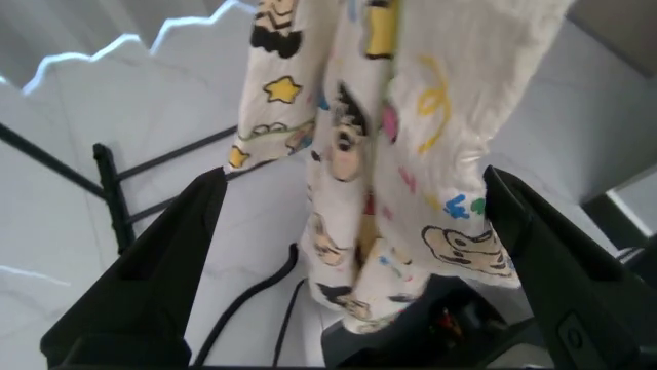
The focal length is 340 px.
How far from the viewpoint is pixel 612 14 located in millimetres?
1157

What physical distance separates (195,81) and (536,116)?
113.0cm

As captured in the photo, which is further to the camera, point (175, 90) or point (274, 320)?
point (175, 90)

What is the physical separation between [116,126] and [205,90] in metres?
0.295

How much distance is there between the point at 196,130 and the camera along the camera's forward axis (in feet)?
3.386

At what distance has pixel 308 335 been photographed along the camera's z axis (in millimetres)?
813

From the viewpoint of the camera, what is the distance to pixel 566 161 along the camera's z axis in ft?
3.338

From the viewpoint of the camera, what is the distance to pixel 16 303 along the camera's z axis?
0.806m

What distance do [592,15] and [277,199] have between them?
1311mm

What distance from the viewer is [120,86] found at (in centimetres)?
108.7

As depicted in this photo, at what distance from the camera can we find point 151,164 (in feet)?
3.176

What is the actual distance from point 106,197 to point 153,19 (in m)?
0.658

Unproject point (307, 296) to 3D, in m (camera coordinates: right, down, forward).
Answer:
(-0.050, 0.274, 0.838)

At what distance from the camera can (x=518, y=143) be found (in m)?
1.038

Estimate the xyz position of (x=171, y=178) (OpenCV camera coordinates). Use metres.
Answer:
(-0.449, -0.026, 0.958)

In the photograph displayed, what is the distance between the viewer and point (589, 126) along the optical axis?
107.0 centimetres

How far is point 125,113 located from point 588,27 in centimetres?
165.7

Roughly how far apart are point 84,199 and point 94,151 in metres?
0.141

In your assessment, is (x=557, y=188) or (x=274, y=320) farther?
(x=557, y=188)

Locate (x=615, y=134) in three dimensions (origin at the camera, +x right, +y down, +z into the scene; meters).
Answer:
(0.927, -0.172, 1.063)
